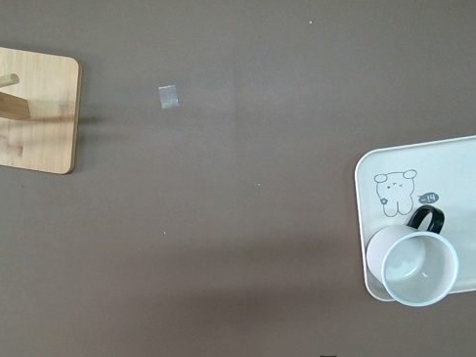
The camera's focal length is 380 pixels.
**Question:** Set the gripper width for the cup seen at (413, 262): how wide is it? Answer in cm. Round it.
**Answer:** My estimate is 9 cm.

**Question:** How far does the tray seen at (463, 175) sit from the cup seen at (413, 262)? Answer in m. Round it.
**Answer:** About 0.14 m, straight-line.

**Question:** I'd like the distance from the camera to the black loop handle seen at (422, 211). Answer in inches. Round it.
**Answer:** About 20 in from the camera.

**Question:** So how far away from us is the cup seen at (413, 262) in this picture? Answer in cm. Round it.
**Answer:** 55 cm from the camera.

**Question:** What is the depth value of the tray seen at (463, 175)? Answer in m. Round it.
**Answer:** I'd estimate 0.53 m.

